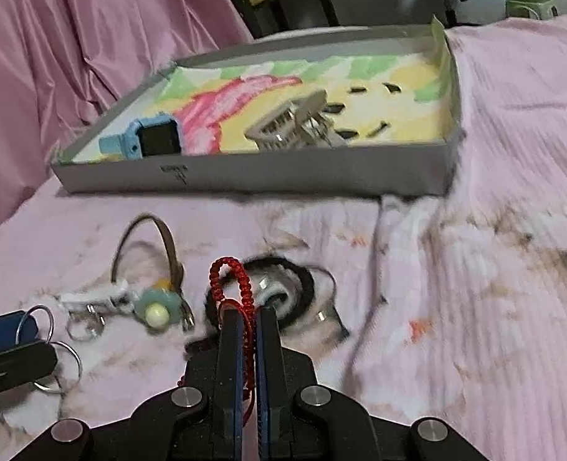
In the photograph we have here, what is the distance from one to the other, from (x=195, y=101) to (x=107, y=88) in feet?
1.842

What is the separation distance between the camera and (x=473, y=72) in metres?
0.289

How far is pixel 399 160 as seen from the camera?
197mm

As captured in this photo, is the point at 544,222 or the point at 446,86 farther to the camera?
the point at 446,86

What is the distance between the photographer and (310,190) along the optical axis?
0.759 ft

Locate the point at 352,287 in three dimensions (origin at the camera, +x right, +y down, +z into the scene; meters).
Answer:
(0.032, 0.026, 0.171)

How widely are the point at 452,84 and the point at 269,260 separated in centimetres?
19.0

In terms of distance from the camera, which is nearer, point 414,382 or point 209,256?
point 414,382

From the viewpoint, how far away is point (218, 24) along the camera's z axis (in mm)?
956

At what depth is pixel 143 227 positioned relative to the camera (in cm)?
24.1

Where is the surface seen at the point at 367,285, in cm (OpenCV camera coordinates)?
(3.8, 2.5, 16.9)

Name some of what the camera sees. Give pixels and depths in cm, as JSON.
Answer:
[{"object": "blue watch", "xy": [148, 139], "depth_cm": 28.1}, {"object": "flower charm", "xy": [139, 303], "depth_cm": 17.9}, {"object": "grey tray", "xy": [257, 176], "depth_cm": 23.7}]

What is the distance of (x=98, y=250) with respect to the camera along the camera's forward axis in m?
0.232

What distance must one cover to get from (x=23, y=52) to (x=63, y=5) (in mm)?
336

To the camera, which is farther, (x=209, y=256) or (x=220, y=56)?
(x=220, y=56)

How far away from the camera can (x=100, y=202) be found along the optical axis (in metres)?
0.292

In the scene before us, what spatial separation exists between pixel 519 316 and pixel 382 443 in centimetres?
9.0

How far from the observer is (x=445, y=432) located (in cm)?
6.6
